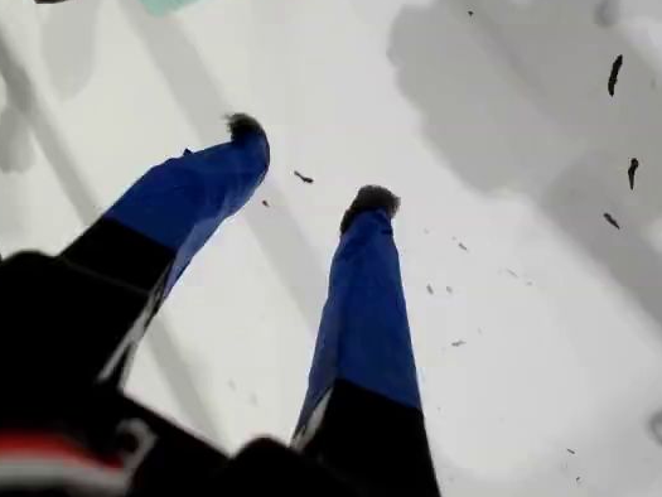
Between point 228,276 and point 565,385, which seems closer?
point 565,385

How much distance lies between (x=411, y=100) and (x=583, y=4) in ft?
0.201

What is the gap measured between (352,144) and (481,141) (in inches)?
2.05

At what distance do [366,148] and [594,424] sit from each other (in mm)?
127

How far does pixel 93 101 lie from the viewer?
0.333 metres

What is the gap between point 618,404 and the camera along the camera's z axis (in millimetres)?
207

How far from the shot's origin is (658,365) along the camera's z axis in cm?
19.4

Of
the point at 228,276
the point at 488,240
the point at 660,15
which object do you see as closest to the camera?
the point at 660,15

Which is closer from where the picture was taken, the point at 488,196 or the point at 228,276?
the point at 488,196

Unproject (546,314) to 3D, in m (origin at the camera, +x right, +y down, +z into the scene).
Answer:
(0.074, 0.023, 0.210)

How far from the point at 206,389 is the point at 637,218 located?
263 millimetres

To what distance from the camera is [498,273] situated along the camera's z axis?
0.707ft

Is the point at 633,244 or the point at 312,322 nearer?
the point at 633,244

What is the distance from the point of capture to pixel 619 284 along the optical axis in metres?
0.191

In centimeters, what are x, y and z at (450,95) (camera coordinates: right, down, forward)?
(3.9, -5.0, 20.1)

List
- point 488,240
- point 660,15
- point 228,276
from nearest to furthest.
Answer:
point 660,15
point 488,240
point 228,276

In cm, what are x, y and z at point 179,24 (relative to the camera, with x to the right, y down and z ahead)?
(-6.5, -9.7, 27.0)

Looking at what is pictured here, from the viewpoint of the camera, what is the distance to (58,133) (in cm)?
36.9

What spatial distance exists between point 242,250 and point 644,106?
186 mm

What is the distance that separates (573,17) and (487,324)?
0.355 feet

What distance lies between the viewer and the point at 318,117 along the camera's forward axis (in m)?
0.239

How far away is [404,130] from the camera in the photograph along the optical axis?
0.217 m

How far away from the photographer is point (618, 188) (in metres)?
0.180
